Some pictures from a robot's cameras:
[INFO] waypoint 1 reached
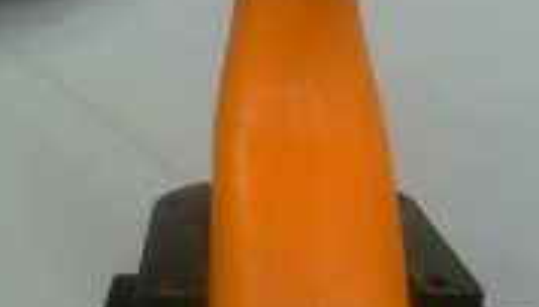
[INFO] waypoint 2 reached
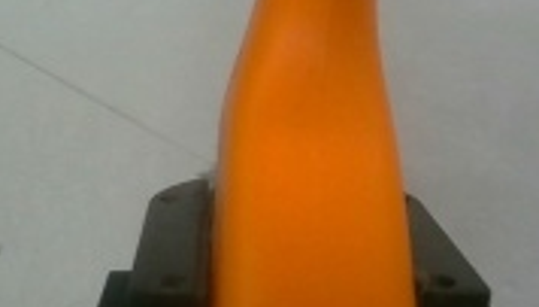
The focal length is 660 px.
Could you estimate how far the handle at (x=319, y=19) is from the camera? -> The handle at (x=319, y=19) is at a depth of 9.7 cm.
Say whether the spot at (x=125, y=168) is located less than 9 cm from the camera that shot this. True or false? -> false
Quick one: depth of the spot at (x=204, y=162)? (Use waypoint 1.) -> The camera sees the spot at (x=204, y=162) at a depth of 25.2 cm.
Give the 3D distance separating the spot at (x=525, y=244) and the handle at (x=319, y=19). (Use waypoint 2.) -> In the real scene, the spot at (x=525, y=244) and the handle at (x=319, y=19) are separated by 6.4 cm, point to point.
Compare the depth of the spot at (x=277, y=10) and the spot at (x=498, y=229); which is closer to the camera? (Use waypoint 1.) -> Comparing how far the spot at (x=277, y=10) and the spot at (x=498, y=229) are from the camera, the nearer is the spot at (x=277, y=10).
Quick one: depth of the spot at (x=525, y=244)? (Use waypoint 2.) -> The spot at (x=525, y=244) appears at a camera distance of 12.8 cm.
